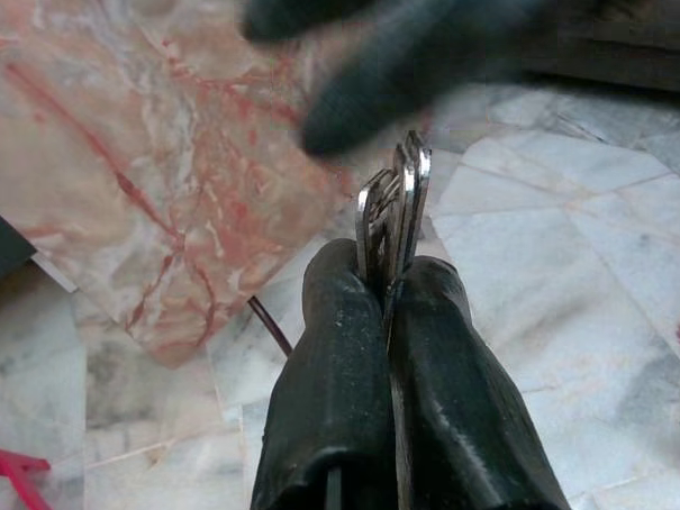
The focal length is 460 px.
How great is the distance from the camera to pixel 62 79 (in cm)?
54.0

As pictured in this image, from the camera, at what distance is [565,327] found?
912mm

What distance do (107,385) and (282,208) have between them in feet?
2.168

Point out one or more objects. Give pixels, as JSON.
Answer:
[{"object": "thin metal key ring", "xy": [393, 206]}]

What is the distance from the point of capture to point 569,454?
76.3 centimetres

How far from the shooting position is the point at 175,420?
99.2 centimetres

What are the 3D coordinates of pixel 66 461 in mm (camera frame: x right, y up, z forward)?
(-595, -450, 979)

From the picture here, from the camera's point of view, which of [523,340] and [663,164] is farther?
[663,164]

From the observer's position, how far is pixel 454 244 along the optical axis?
1.116m

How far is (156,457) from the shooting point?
3.094ft

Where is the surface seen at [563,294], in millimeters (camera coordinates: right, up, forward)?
(484, -87, 962)

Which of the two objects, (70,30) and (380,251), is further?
(70,30)

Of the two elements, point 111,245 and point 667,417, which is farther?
point 667,417

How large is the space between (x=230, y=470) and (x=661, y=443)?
0.781m

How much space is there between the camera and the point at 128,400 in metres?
1.052

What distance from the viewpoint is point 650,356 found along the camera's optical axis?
2.769 ft

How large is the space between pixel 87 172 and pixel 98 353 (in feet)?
2.459

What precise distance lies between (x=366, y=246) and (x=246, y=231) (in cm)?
73.6
